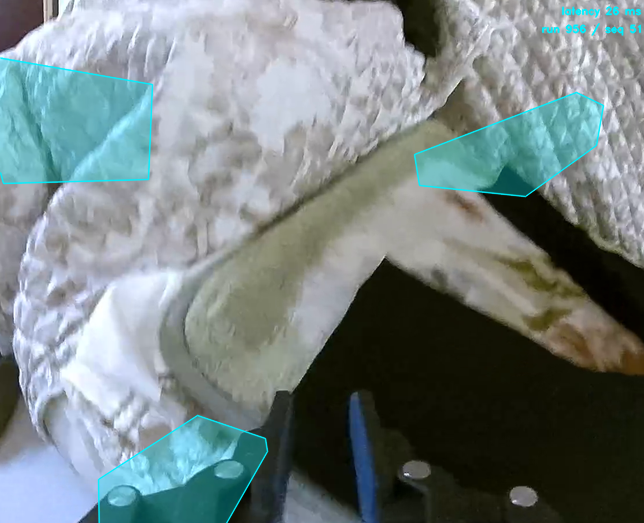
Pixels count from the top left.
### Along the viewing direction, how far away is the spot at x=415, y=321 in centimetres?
about 20.9 cm

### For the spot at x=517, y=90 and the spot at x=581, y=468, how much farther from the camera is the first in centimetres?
about 27.1 cm

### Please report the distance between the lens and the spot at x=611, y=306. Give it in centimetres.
about 27.7 cm

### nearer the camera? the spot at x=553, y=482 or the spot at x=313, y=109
the spot at x=553, y=482

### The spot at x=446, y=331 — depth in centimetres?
about 20.9 cm

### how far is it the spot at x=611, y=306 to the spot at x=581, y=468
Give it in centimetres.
about 20.9 cm

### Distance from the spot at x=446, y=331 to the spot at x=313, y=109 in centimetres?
about 18.8 cm

